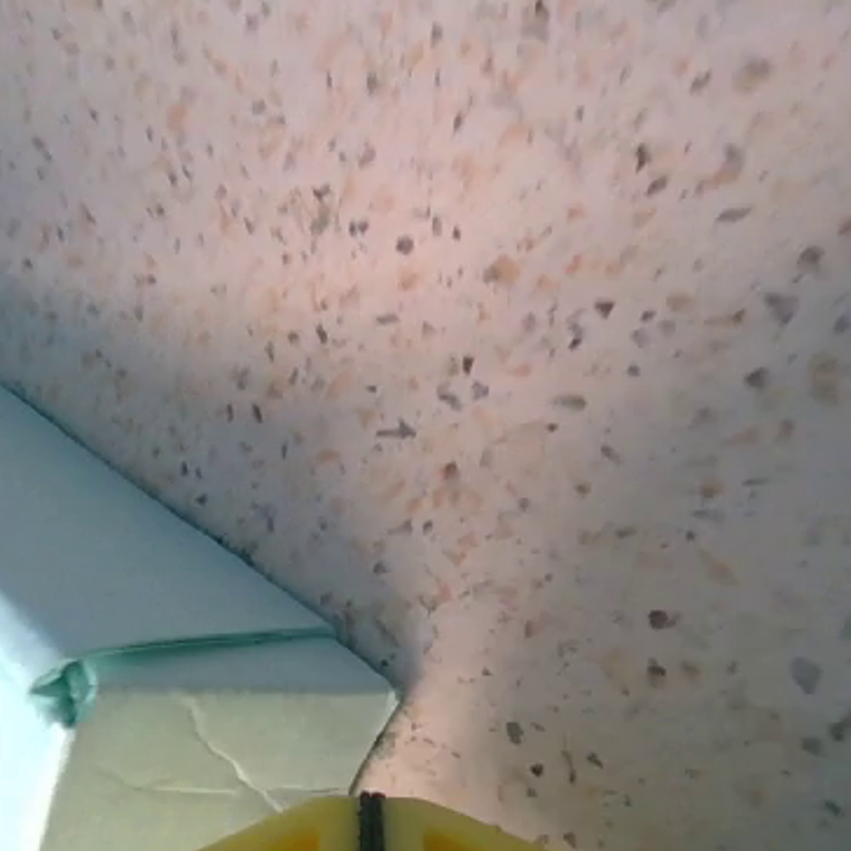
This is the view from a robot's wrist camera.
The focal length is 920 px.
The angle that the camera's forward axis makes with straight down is 32 degrees.
